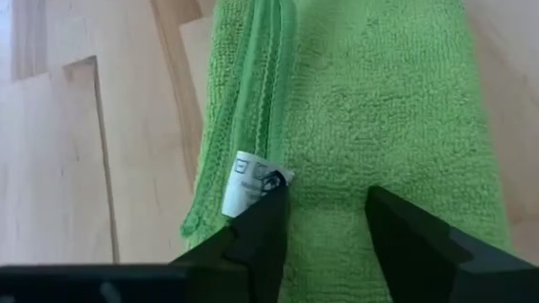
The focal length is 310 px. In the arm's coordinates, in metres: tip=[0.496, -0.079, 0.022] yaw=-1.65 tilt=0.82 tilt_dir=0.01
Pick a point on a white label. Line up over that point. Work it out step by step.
White label: at (246, 183)
Going straight down, the gripper lands at: (329, 200)
Offset right in the picture ≈ -0.025 m
Offset up in the picture ≈ 0.001 m
Picture right, in the arm's axes = (cos(yaw), sin(yaw)) = (cos(-1.65), sin(-1.65)) = (-0.079, -0.997)
Picture up, in the arm's axes = (-sin(yaw), cos(yaw)) = (0.997, -0.079)
Move = offset right · picture right + offset up · picture up = -0.025 · (-0.079, -0.997) + 0.001 · (0.997, -0.079) = (0.003, 0.025) m
New position = tip + move = (0.496, -0.079) + (0.003, 0.025) = (0.499, -0.054) m
Length of the move = √(0.003² + 0.025²) = 0.025 m
Lined up before moving (within 0.02 m)? 0.025 ≥ 0.02, so no
